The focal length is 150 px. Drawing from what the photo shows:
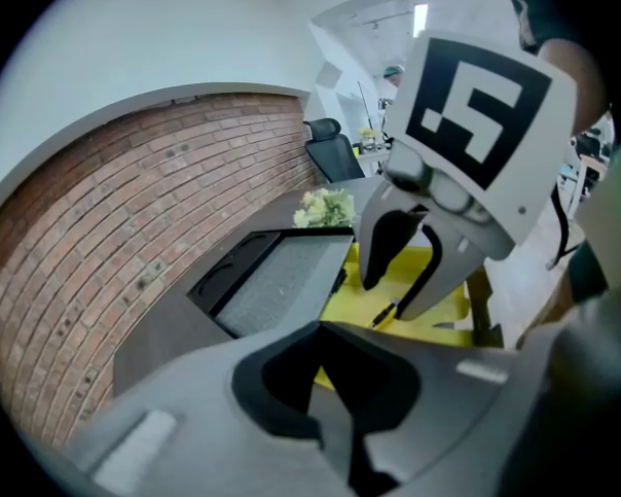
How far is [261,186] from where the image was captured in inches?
33.83

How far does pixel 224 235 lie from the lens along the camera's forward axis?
0.705 metres

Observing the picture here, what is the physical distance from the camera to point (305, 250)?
0.845 feet

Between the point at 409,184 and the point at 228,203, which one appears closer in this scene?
the point at 409,184

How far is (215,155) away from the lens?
2.021 ft

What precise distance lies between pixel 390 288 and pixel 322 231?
14.6cm

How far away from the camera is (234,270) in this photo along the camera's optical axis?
26.1 centimetres

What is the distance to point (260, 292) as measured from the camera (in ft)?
0.701

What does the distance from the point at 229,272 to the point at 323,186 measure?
0.679 m

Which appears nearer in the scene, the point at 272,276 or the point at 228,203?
the point at 272,276

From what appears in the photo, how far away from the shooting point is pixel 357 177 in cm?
111.3

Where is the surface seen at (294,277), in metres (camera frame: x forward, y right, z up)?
(0.217, -0.022, -0.041)

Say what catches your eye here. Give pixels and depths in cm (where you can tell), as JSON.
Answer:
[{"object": "knife", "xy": [387, 314], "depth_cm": 17.3}, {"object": "brick wall", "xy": [111, 221]}]

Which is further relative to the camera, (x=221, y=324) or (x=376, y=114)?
(x=376, y=114)

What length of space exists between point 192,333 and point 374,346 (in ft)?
1.271

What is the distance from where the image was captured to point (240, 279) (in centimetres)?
23.8

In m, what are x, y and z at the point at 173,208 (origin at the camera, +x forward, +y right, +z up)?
(0.505, -0.563, 0.162)

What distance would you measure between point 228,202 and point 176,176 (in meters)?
0.271
